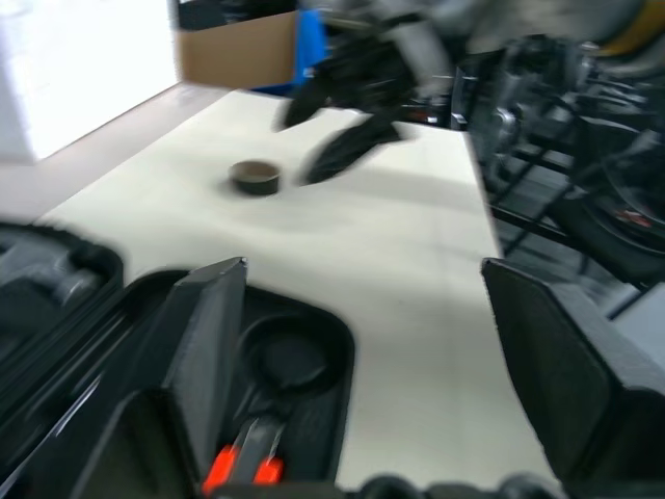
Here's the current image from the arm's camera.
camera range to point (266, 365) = 21 centimeters.
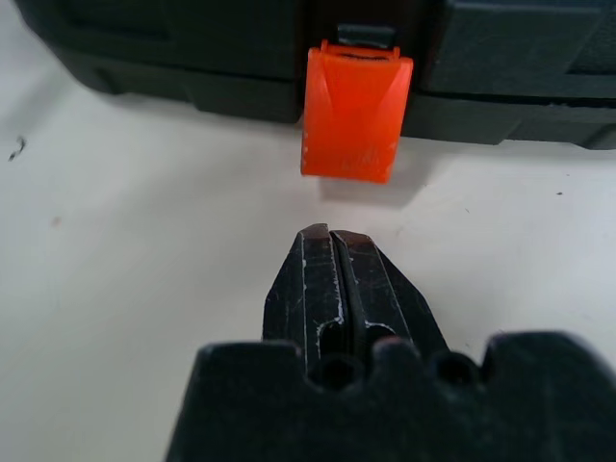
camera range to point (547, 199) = 13 centimeters.
